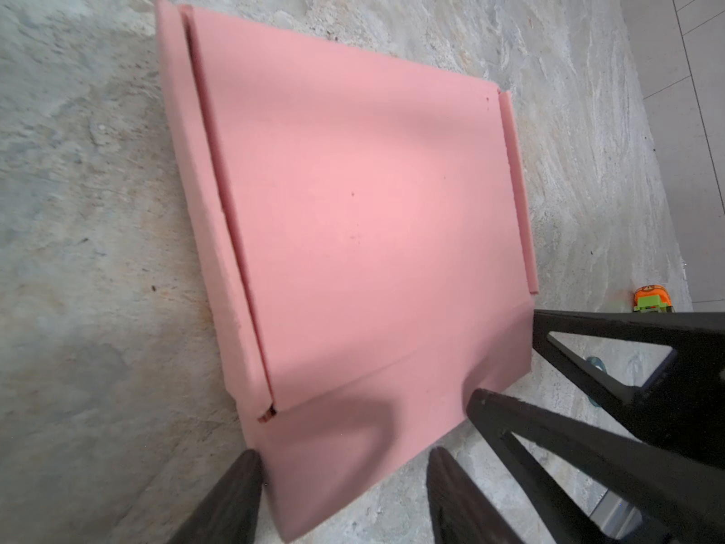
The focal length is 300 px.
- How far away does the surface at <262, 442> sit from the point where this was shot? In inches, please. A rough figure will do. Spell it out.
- Three inches.
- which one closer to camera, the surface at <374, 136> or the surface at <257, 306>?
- The surface at <257, 306>.
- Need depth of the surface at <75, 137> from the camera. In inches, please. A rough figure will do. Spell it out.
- Four inches.
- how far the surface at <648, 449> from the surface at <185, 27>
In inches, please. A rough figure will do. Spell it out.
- Seven inches.
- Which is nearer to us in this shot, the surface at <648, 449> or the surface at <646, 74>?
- The surface at <648, 449>.
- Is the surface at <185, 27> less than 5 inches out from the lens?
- Yes.
